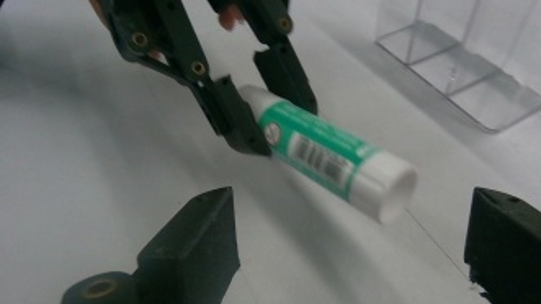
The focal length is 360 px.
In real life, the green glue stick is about 7.3 centimeters long.
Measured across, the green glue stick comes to 2.4 centimeters.
